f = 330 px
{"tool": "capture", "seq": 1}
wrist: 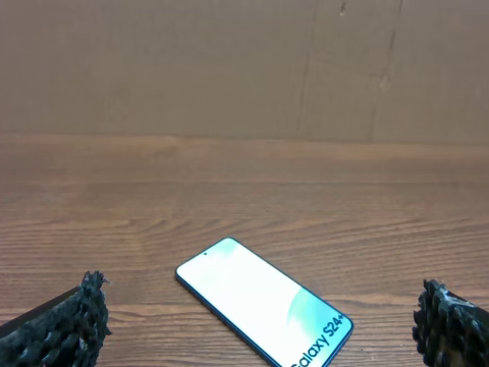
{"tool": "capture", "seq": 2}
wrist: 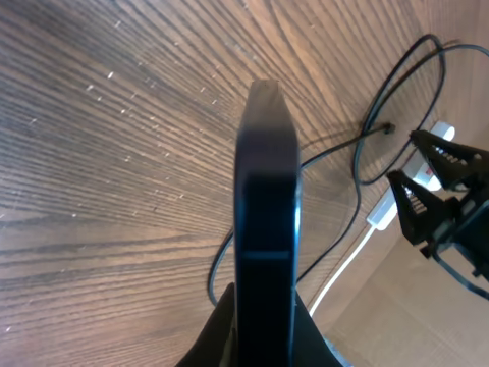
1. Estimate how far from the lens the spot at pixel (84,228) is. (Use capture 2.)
198 millimetres.
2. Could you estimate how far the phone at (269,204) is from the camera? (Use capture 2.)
53 millimetres.
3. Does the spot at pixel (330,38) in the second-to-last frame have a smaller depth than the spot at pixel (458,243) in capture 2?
No.
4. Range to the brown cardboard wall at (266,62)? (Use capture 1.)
568 millimetres.
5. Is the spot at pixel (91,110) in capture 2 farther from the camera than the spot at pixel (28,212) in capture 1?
No.
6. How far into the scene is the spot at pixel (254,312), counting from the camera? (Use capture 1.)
282 millimetres.
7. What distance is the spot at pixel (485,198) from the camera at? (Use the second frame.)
267 millimetres.
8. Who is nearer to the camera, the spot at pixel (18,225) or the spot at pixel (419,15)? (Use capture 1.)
The spot at pixel (18,225).
